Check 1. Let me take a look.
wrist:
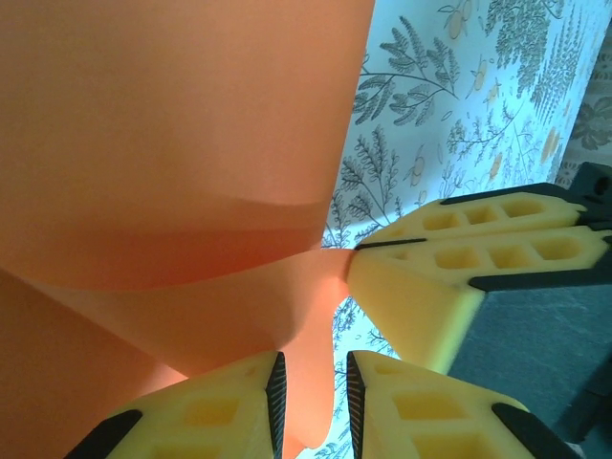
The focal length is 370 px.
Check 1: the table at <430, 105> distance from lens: 161 mm.
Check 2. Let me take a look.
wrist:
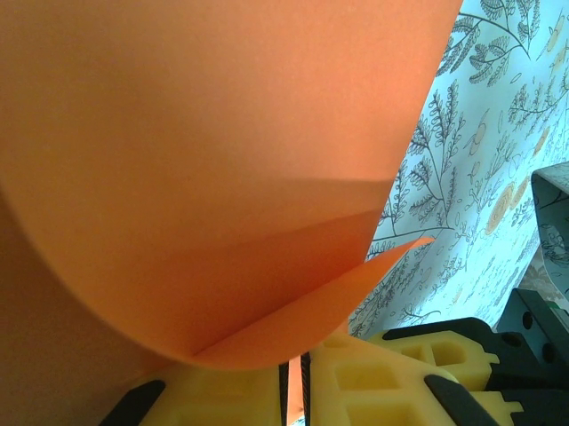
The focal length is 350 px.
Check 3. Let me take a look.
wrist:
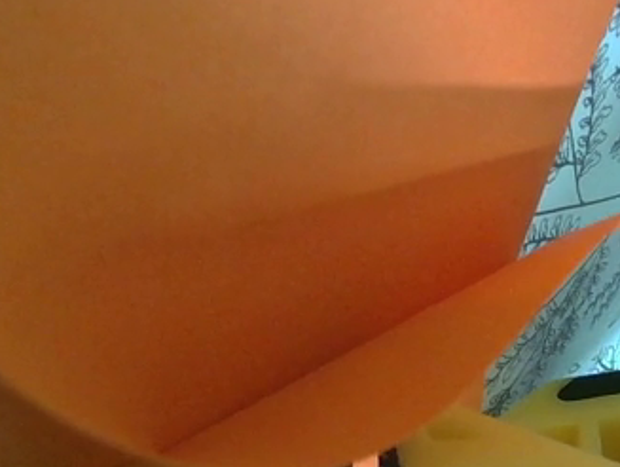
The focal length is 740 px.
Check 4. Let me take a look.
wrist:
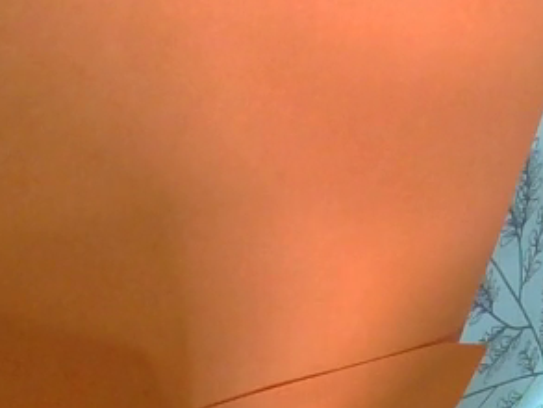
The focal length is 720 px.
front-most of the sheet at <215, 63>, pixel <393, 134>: The sheet at <215, 63>.
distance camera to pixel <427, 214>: 113 mm.
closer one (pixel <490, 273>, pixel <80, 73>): Pixel <80, 73>.
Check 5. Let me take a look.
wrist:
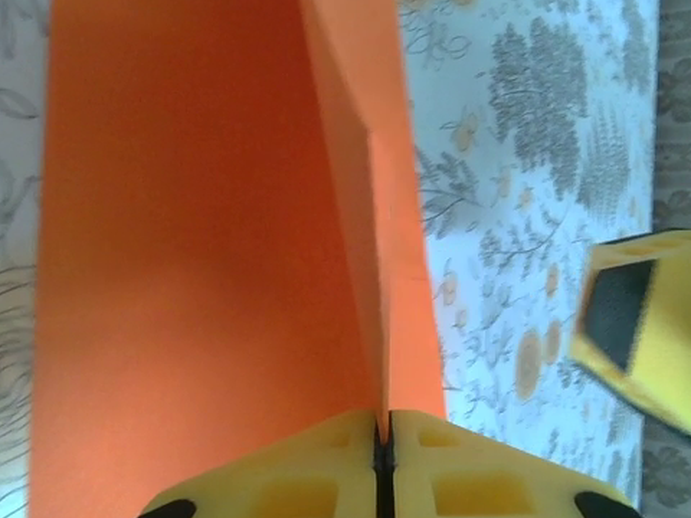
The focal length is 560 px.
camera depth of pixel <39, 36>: 101 mm.
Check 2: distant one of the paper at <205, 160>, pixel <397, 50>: Pixel <397, 50>.
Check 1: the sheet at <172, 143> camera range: 78 mm.
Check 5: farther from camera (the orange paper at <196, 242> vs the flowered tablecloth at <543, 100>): The flowered tablecloth.
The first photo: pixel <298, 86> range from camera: 99 mm.
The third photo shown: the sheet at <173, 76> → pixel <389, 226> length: 36 mm.
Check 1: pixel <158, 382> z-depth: 93 mm.
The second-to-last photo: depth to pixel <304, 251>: 94 mm.
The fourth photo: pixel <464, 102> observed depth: 109 mm.
